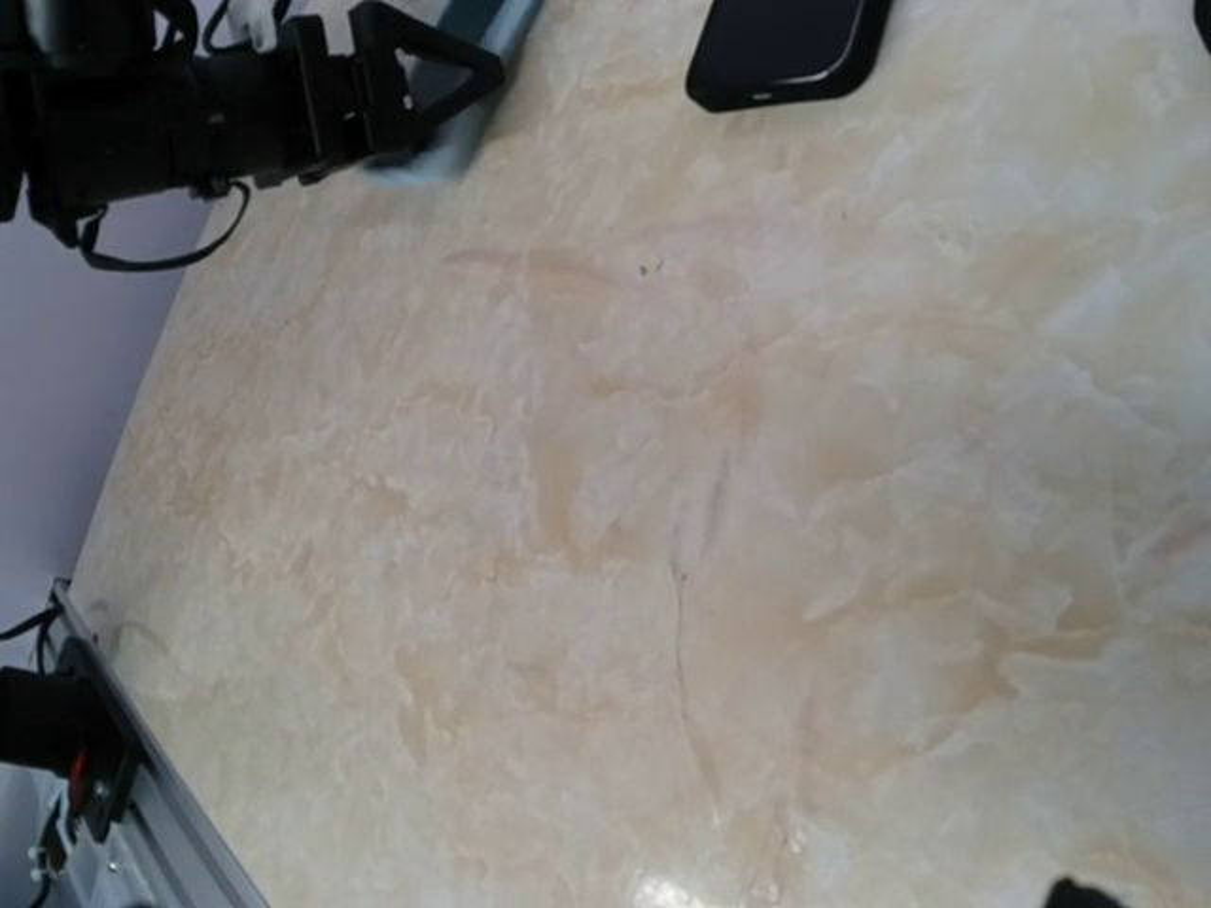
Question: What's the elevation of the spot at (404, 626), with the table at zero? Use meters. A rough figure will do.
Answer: 0.00 meters

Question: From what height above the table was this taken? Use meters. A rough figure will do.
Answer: 0.21 meters

